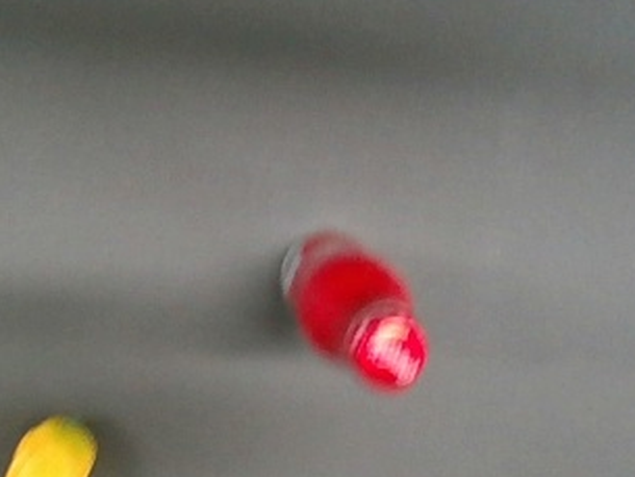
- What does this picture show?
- A blurry view from above of a red-capped bottle on a plain grey surface, with part of a yellow object at the lower left edge.
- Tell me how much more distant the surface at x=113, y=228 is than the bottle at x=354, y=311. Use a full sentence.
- The extra depth of the surface at x=113, y=228 over the bottle at x=354, y=311 is 5.2 inches.
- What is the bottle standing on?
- The bottle is on a grey surface.
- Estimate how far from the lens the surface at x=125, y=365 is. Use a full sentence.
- The estimated depth of the surface at x=125, y=365 from the camera is 18.1 inches.
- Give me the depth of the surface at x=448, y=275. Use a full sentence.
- The camera is separated from the surface at x=448, y=275 by 19.0 inches.
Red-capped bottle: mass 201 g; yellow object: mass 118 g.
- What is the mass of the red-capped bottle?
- 201 g
